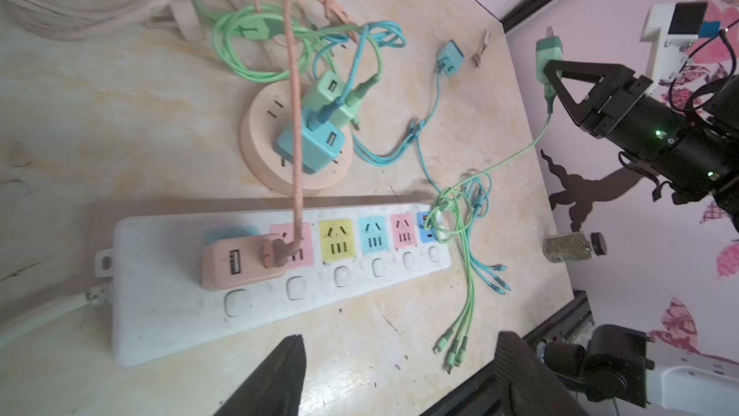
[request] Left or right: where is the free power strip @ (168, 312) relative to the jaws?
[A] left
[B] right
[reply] A
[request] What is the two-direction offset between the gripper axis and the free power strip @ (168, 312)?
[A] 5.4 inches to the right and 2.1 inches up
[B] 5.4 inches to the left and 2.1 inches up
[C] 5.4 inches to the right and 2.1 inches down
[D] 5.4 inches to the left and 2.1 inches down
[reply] D
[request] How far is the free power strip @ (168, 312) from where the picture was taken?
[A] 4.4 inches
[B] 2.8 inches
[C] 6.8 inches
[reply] C
